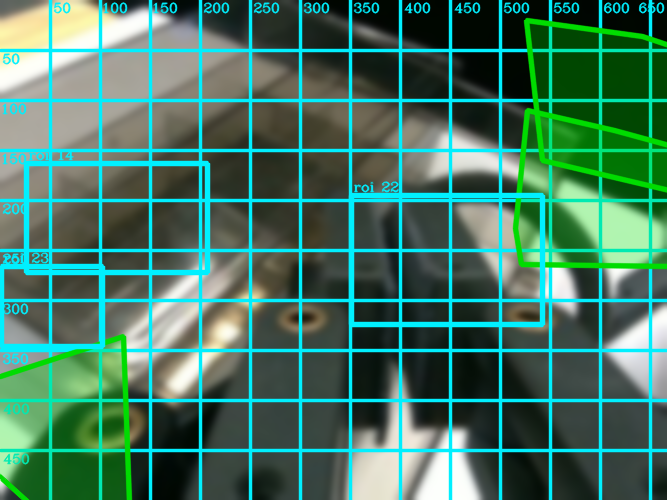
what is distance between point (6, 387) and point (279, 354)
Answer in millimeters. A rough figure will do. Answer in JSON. {"result_mm": 180}
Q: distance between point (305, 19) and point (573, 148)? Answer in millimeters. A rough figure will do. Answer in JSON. {"result_mm": 161}
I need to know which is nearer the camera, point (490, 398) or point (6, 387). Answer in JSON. {"result": "point (490, 398)"}
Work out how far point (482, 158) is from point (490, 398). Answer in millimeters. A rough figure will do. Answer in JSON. {"result_mm": 251}
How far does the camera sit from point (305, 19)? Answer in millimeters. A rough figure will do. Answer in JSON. {"result_mm": 315}
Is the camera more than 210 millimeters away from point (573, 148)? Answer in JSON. {"result": true}
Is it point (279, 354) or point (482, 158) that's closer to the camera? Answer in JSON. {"result": "point (279, 354)"}
